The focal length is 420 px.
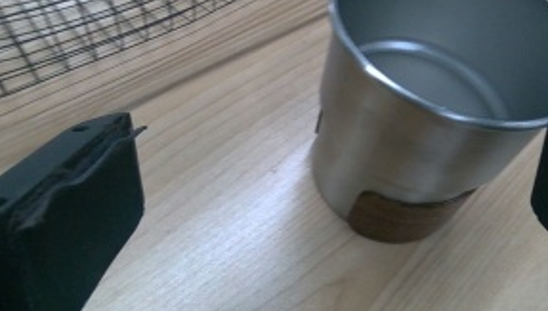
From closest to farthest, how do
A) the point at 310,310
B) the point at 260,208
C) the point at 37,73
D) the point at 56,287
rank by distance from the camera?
the point at 56,287 → the point at 310,310 → the point at 260,208 → the point at 37,73

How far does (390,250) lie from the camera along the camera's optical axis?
165 millimetres

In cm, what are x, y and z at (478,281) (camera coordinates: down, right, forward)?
(5.0, 8.1, 16.0)

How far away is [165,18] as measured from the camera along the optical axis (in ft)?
0.745

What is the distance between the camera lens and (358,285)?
15.8 centimetres

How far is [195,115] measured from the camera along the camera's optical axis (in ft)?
0.649

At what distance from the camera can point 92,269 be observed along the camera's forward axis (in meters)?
0.080

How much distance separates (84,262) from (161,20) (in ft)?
0.581

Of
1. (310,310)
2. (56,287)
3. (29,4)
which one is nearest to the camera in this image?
(56,287)

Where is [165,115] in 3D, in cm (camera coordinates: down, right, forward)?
(-1.9, -5.0, 19.7)

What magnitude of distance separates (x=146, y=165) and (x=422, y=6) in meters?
0.131

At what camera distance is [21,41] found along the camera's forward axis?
0.212 metres

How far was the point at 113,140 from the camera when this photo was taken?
0.285ft

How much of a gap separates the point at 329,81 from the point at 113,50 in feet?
0.454

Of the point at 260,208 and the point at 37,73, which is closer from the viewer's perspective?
the point at 260,208

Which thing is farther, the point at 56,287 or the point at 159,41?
the point at 159,41

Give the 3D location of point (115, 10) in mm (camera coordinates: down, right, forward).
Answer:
(-80, -86, 232)

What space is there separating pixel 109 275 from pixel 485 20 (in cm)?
16.8

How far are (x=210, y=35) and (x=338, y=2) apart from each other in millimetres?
120

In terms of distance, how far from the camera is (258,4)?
245 mm

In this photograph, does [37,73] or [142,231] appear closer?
[142,231]

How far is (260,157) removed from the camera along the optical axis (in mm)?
187

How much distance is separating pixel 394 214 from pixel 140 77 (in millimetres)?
138
